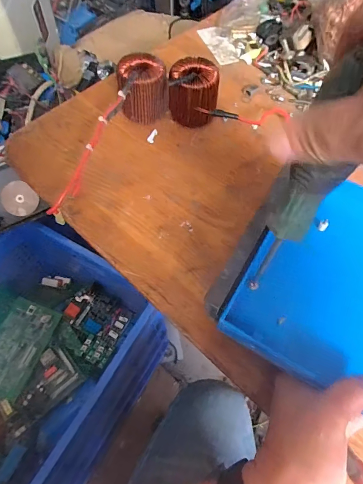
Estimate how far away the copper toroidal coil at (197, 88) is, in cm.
43.2
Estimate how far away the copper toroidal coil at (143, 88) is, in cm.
43.6
